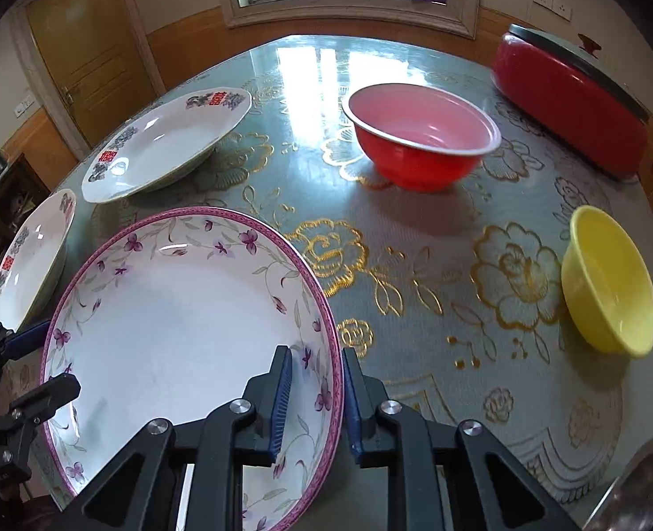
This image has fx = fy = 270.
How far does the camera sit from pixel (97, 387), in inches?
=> 4.6
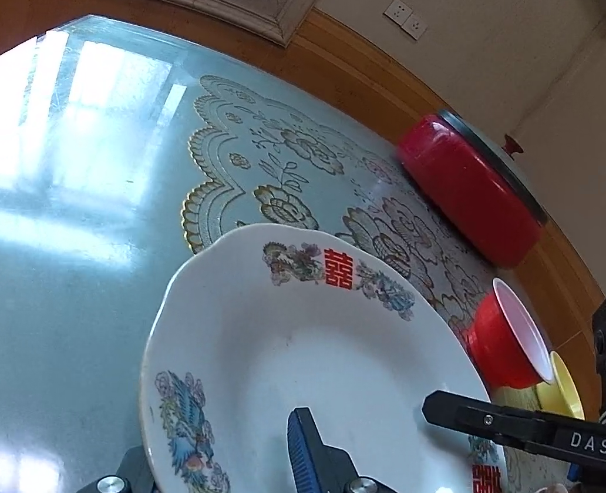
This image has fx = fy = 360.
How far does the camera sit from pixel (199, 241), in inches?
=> 7.9
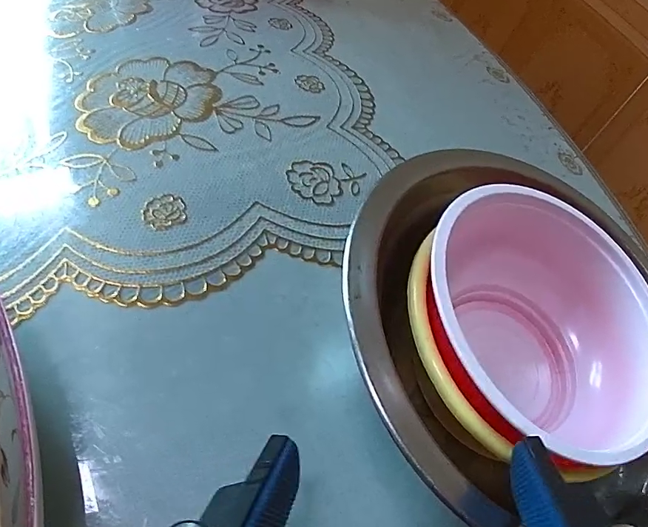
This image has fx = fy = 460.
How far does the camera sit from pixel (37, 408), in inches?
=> 5.3
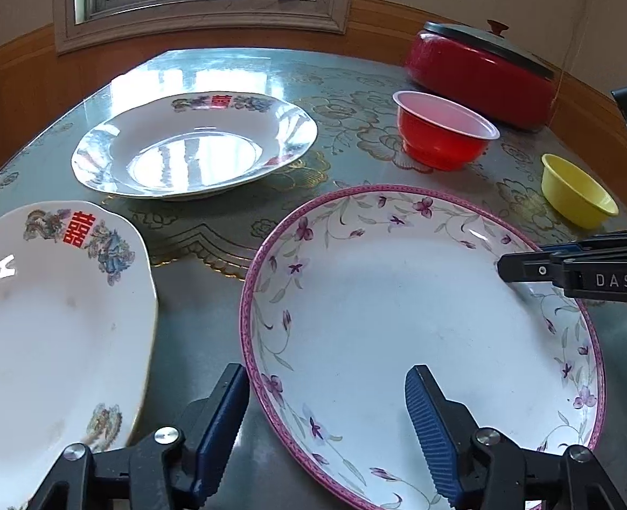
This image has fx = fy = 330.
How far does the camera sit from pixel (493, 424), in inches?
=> 5.0
